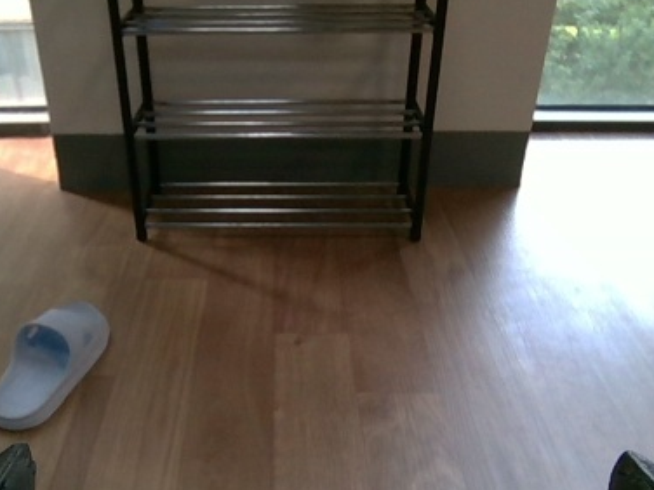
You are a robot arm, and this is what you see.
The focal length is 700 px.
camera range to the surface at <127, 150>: 1286 millimetres
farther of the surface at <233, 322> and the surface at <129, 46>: the surface at <129, 46>
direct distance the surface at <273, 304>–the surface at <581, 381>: 455 millimetres
